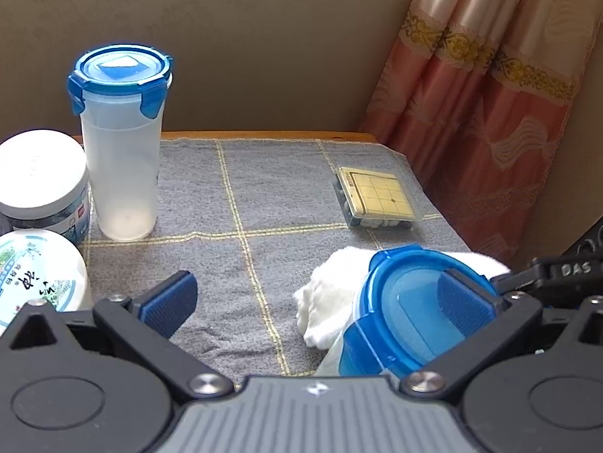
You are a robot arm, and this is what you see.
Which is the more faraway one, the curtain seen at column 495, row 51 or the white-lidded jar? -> The curtain
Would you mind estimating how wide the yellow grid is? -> About 0.092 m
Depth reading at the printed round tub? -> About 0.192 m
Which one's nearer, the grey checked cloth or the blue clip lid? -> The blue clip lid
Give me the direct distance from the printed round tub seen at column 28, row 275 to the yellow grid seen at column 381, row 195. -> About 0.375 m
